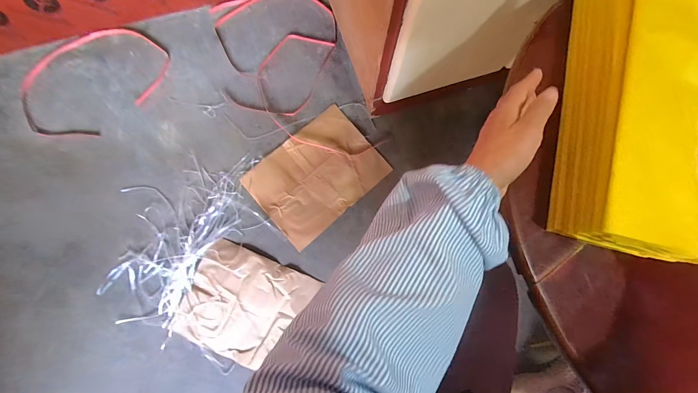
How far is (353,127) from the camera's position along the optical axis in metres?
0.89

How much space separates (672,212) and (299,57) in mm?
914

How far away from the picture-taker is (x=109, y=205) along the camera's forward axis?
38.56 inches

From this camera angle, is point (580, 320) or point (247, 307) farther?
point (247, 307)

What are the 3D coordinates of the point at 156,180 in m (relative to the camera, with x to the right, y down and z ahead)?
(-0.569, -0.048, 0.873)

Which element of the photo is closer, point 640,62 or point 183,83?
point 640,62

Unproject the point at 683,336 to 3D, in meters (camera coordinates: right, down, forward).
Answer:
(0.404, 0.169, 0.356)

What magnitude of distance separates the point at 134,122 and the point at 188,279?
0.49 m

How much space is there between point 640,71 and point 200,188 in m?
0.91

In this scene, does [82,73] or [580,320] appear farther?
[82,73]

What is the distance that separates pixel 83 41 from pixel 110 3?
16.3 cm

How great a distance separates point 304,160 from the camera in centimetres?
86.5

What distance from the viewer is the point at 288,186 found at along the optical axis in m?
0.84

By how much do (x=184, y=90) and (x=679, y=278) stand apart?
1126 millimetres

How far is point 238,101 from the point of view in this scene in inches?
35.00

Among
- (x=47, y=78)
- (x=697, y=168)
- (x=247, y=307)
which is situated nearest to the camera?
(x=697, y=168)

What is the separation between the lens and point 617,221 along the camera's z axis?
0.28m

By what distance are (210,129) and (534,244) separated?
0.85m

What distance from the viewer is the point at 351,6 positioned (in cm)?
70.6

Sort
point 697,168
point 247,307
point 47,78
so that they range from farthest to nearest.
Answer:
1. point 47,78
2. point 247,307
3. point 697,168

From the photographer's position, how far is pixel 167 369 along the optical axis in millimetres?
759

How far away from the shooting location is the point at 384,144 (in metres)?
0.88

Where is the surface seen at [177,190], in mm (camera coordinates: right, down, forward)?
(-494, -19, 851)
